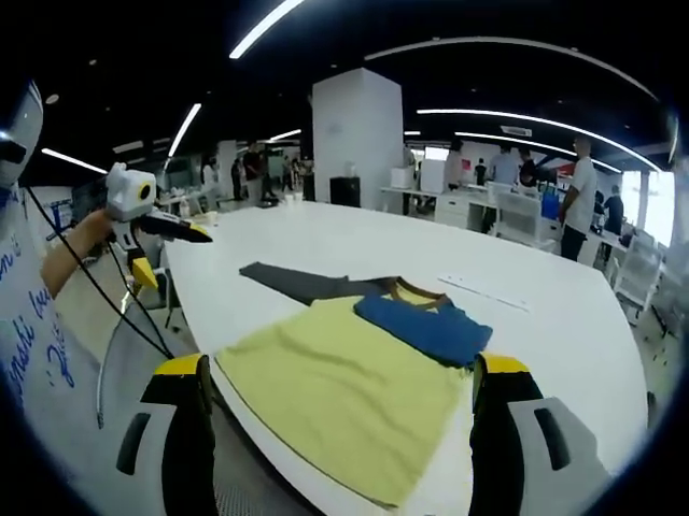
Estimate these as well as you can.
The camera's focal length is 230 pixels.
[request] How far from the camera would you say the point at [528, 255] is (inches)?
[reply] 28.2 inches
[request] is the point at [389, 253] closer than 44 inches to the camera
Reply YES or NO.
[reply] YES
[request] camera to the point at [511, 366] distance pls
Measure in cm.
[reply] 7.0 centimeters
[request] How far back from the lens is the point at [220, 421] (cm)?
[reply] 24.3 centimeters
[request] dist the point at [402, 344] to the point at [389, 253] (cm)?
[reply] 43.8 centimeters
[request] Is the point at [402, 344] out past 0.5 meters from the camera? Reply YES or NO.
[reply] NO
